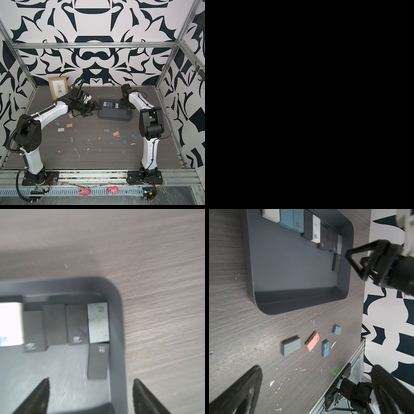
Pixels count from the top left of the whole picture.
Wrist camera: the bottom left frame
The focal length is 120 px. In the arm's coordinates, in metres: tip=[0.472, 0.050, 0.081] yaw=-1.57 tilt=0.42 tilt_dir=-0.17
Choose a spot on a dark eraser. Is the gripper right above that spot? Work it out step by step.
Dark eraser: at (97, 362)
Spot straight below the gripper: (91, 355)
Gap right in the picture ≈ 0.008 m
Gap up in the picture ≈ -0.008 m
Picture right, in the arm's axes = (cos(yaw), sin(yaw)) = (cos(-1.57), sin(-1.57)) = (0.001, -1.000)
Picture up, in the arm's axes = (-sin(yaw), cos(yaw)) = (1.000, 0.001)
Move = gap right × picture right + gap up × picture up = 0.008 × (0.001, -1.000) + (-0.008) × (1.000, 0.001) = (-0.008, -0.008) m
Goal = tip + move = (0.472, 0.050) + (-0.008, -0.008) = (0.464, 0.042) m
Length of the move = √((-0.008)² + (-0.008)²) = 0.011 m
Lined up (within 0.02 m)? 0.011 < 0.02, so yes
